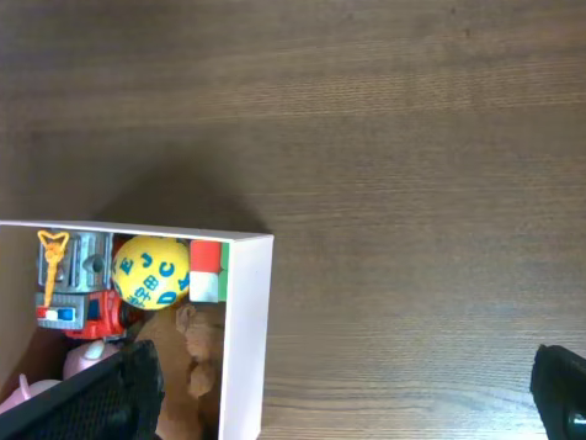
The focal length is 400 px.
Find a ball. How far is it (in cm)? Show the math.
Pixel: (152, 256)
Opposite edges: (112, 272), (188, 272)
Span in the image = 188 - 112 = 76 px
Actual span: about 5.7 cm
Distance from the camera = focal length * actual span / span in the image = 400 * 5.7 / 76 = 30.0 cm
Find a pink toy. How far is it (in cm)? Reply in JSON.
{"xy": [78, 358], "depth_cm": 33.1}
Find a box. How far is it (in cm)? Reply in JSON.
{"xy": [9, 337], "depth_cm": 30.4}
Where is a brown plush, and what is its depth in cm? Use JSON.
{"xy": [185, 330], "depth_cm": 30.7}
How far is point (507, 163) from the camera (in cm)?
36.2
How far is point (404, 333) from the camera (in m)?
0.364
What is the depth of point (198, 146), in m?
0.380
